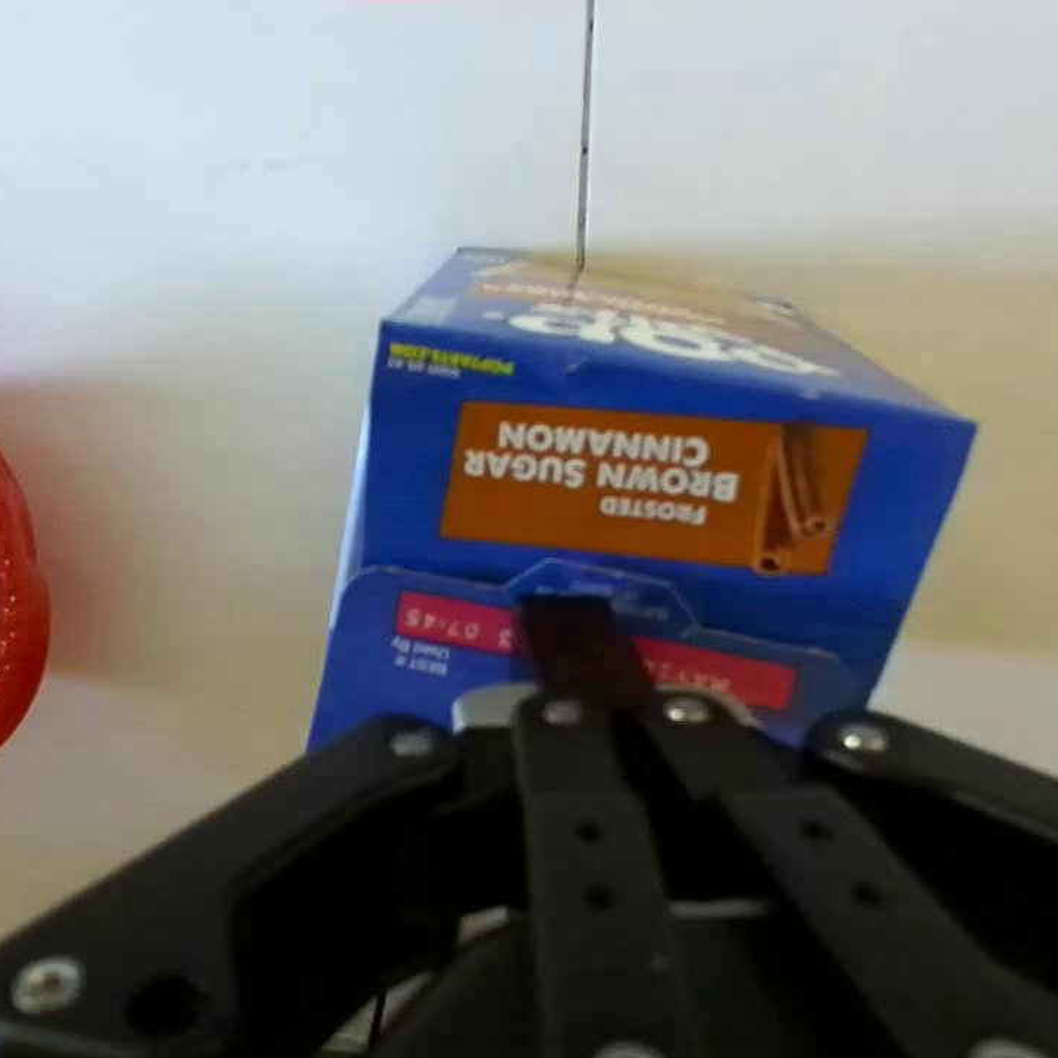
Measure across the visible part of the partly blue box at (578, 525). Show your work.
Actual span ~ 8.5 cm
Opposite edges: (354, 487), (916, 584)
Span in the image = sqrt((916 - 354)**2 + (584 - 487)**2) = 570 px
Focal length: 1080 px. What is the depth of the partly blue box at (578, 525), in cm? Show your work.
Distance = focal length * actual span / span in the image = 1080 * 8.5 / 570 = 16.1 cm
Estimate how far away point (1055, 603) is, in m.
0.298
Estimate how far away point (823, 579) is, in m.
0.161
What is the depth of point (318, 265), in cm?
30.1
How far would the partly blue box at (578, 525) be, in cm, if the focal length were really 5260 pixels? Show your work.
Distance = focal length * actual span / span in the image = 5260 * 8.5 / 570 = 78.4 cm
